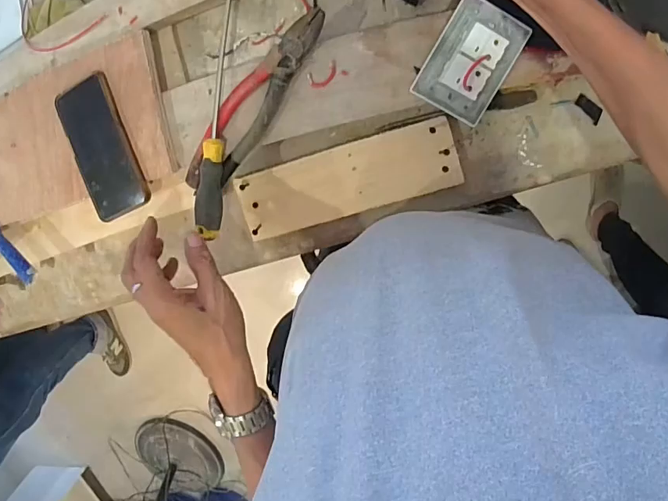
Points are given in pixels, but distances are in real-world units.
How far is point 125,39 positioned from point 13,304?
0.523 metres

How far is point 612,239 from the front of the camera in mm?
1377

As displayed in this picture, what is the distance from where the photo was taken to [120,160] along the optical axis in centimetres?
50.8

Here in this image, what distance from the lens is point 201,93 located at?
1.627 feet

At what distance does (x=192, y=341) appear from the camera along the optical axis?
16.73 inches

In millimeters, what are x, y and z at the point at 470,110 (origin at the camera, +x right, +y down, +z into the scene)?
(139, -144, 464)

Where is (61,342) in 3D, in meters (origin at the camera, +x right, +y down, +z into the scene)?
(-0.981, 0.336, 1.501)

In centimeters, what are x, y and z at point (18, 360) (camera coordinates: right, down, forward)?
(-109.3, 38.6, 136.1)

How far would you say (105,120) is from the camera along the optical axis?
0.500m

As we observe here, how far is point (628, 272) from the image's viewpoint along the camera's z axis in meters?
1.315

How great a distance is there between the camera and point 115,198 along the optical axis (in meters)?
0.520

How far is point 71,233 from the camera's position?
610 millimetres

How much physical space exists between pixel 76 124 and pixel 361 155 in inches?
13.69

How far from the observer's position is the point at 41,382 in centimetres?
135.1
